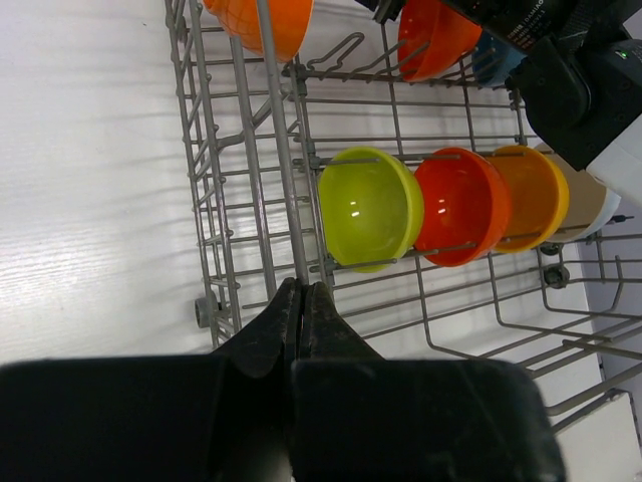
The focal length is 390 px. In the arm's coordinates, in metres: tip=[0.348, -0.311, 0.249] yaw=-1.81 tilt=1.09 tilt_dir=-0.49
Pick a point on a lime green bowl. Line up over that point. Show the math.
Lime green bowl: at (371, 198)
Where the gripper would land: (212, 296)
Offset right in the picture ≈ 0.128 m
Offset up in the picture ≈ 0.088 m
Picture right, in the arm's axes = (cos(yaw), sin(yaw)) = (cos(-1.81), sin(-1.81)) = (-0.237, -0.972)
Picture up, in the arm's axes = (-sin(yaw), cos(yaw)) = (0.972, -0.237)
Move = offset right · picture right + offset up · picture up = 0.128 · (-0.237, -0.972) + 0.088 · (0.972, -0.237) = (0.055, -0.145) m
New position = tip + move = (0.348, -0.311) + (0.055, -0.145) = (0.403, -0.456) m
Distance to move = √(0.055² + (-0.145)²) = 0.155 m
Already lined up (within 0.02 m)? 0.155 ≥ 0.02, so no
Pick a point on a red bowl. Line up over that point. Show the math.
Red bowl: at (466, 195)
Where the gripper would land: (212, 296)
Offset right in the picture ≈ 0.205 m
Offset up in the picture ≈ 0.090 m
Picture right, in the arm's axes = (cos(yaw), sin(yaw)) = (cos(-1.81), sin(-1.81)) = (-0.237, -0.972)
Picture up, in the arm's axes = (-sin(yaw), cos(yaw)) = (0.972, -0.237)
Move = offset right · picture right + offset up · picture up = 0.205 · (-0.237, -0.972) + 0.090 · (0.972, -0.237) = (0.039, -0.221) m
New position = tip + move = (0.348, -0.311) + (0.039, -0.221) = (0.387, -0.532) m
Distance to move = √(0.039² + (-0.221)²) = 0.224 m
Already lined up (within 0.02 m)? 0.224 ≥ 0.02, so no
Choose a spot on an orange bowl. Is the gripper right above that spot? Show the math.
Orange bowl: at (417, 14)
Where the gripper would land: (212, 296)
Offset right in the picture ≈ 0.173 m
Offset up in the picture ≈ 0.272 m
Picture right, in the arm's axes = (cos(yaw), sin(yaw)) = (cos(-1.81), sin(-1.81)) = (-0.237, -0.972)
Picture up, in the arm's axes = (-sin(yaw), cos(yaw)) = (0.972, -0.237)
Move = offset right · picture right + offset up · picture up = 0.173 · (-0.237, -0.972) + 0.272 · (0.972, -0.237) = (0.223, -0.233) m
New position = tip + move = (0.348, -0.311) + (0.223, -0.233) = (0.571, -0.544) m
Distance to move = √(0.223² + (-0.233)²) = 0.323 m
Lined up (within 0.02 m)? 0.323 ≥ 0.02, so no
